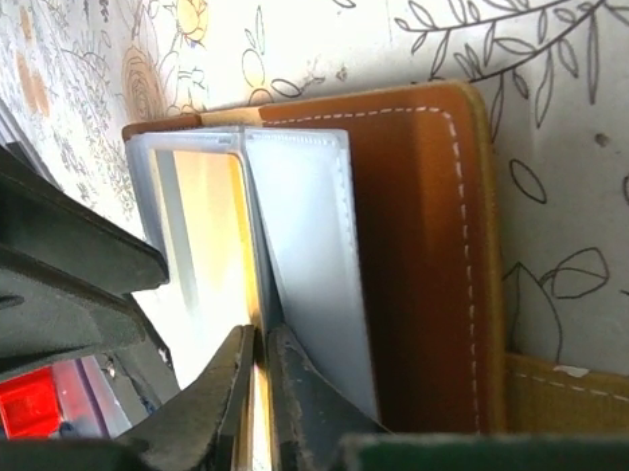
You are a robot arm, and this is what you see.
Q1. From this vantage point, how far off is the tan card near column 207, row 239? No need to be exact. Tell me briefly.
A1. The tan card near column 207, row 239 lies at roughly 0.16 m from the camera.

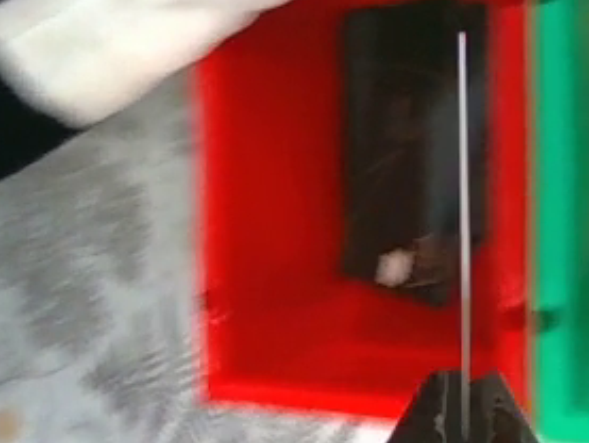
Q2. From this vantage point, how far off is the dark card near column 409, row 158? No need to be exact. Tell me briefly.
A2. The dark card near column 409, row 158 lies at roughly 0.34 m from the camera.

